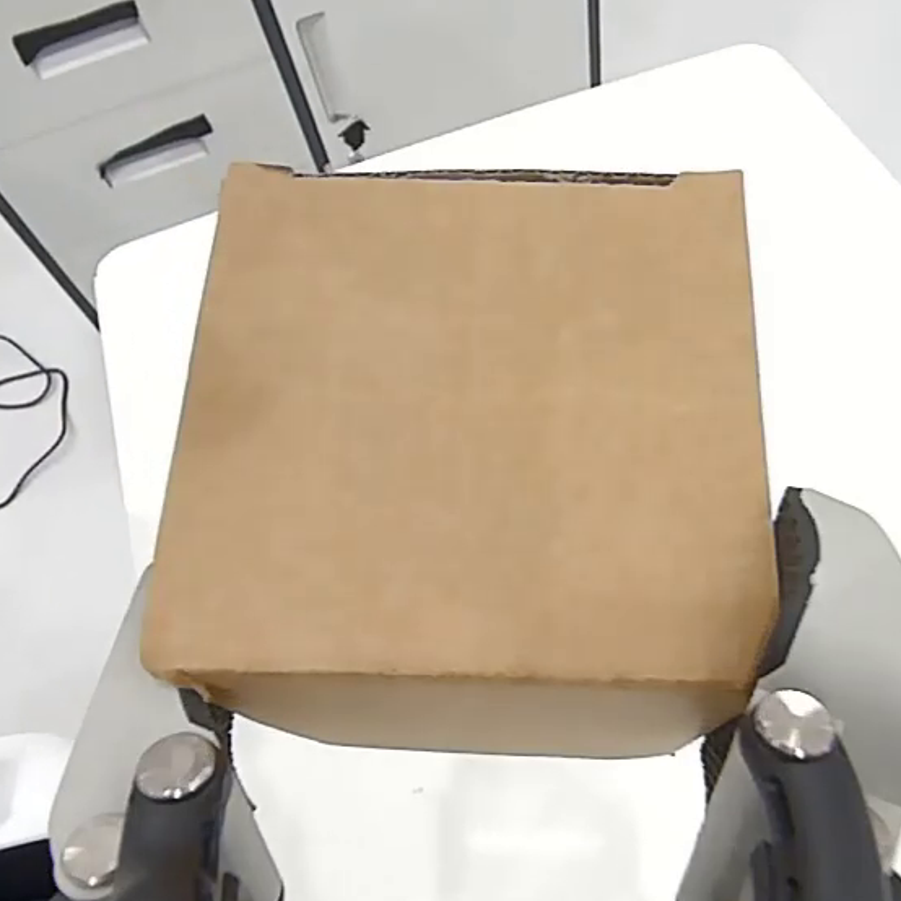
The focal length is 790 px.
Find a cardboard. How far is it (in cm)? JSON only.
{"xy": [469, 478], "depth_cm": 10.1}
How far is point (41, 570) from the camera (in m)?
1.379
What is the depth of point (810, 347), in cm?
52.2
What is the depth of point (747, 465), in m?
0.102
